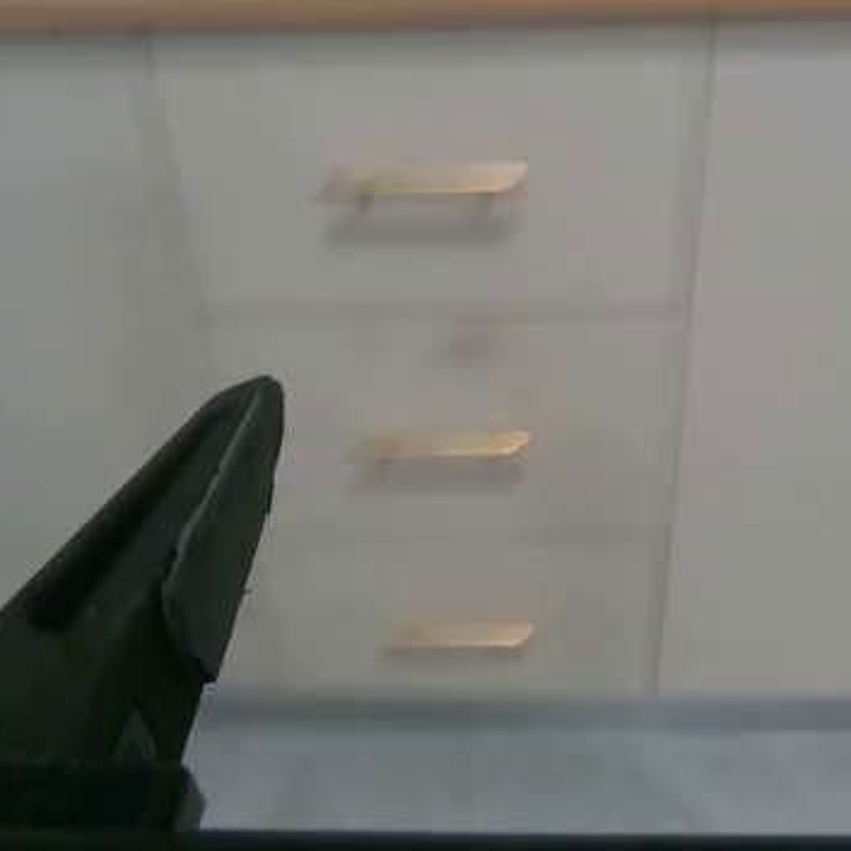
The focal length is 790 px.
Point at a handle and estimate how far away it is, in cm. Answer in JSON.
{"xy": [423, 635], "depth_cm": 81.7}
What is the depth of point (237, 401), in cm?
11.6
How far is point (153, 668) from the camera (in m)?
0.085
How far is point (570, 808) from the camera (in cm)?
80.8
